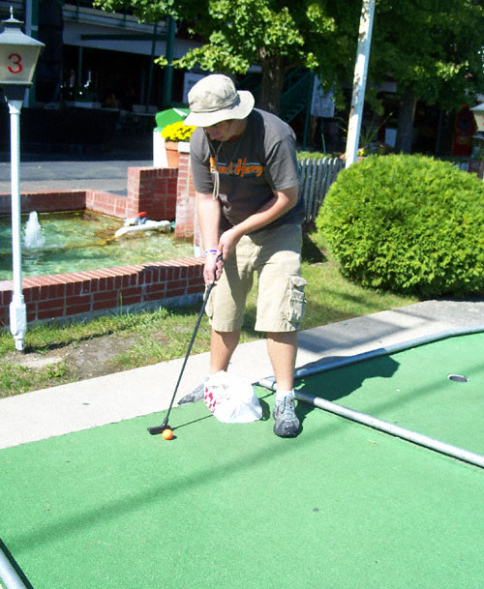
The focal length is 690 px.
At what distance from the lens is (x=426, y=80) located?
1566 cm

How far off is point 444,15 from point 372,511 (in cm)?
1173

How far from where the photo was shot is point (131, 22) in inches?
887

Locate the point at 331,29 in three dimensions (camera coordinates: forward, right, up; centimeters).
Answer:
(1011, 132, 391)

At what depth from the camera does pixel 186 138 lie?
8664 millimetres

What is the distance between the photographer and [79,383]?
3893 millimetres

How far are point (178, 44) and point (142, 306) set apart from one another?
71.1 feet

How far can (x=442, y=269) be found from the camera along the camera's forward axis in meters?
6.12

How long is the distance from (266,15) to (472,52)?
29.8 ft

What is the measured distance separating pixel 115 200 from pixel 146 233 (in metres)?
1.05

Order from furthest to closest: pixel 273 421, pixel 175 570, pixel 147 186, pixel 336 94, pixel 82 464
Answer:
pixel 336 94 → pixel 147 186 → pixel 273 421 → pixel 82 464 → pixel 175 570

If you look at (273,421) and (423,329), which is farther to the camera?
(423,329)

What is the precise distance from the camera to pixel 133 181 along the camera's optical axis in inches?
331

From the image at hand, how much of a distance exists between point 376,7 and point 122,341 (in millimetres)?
8786

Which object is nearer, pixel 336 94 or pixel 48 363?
pixel 48 363

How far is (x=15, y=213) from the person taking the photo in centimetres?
415

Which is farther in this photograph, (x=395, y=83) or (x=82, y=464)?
(x=395, y=83)

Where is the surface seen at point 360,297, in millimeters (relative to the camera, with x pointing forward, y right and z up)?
(6312, 1093, -27)

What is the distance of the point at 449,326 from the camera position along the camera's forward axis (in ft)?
18.5

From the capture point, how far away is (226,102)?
3.02m

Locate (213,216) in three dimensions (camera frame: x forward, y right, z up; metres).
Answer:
(3.45, -0.14, 0.39)

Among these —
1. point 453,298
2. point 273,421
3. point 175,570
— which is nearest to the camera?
point 175,570

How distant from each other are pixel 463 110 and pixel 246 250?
25.7 metres
